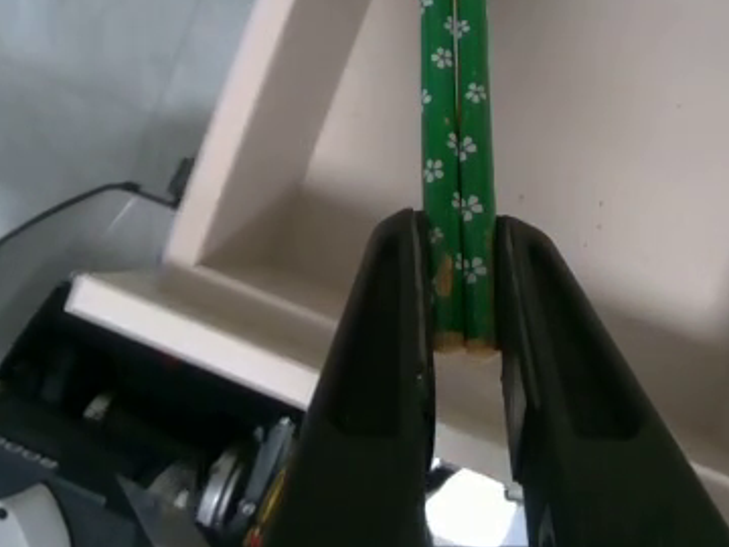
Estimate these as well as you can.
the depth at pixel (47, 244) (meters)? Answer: 0.696 m
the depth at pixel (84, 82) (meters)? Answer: 0.925 m
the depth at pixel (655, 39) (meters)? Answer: 0.452 m
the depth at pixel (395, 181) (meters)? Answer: 0.476 m
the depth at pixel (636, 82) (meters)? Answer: 0.460 m
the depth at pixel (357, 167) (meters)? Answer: 0.480 m
